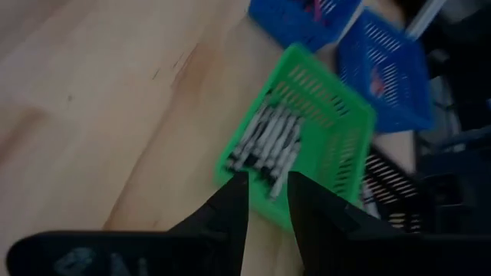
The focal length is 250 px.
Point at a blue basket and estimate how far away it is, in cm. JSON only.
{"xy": [380, 57], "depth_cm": 38.1}
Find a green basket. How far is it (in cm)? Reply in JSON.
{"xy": [338, 114], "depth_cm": 26.6}
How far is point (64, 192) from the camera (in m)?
0.165
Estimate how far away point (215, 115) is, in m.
0.236
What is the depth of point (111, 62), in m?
0.209
